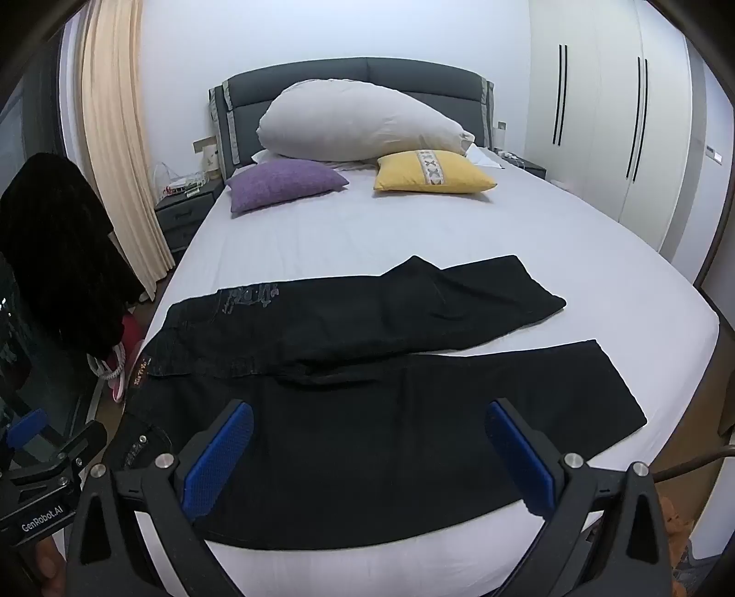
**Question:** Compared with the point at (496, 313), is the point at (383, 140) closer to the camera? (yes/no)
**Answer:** no

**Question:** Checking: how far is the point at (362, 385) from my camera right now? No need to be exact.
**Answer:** about 36 cm

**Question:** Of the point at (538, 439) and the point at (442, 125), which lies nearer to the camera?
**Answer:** the point at (538, 439)

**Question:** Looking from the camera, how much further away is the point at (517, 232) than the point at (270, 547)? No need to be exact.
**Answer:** about 50 cm

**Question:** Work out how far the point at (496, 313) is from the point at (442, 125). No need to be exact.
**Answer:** about 107 cm

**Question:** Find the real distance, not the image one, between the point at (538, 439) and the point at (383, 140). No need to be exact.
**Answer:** about 132 cm

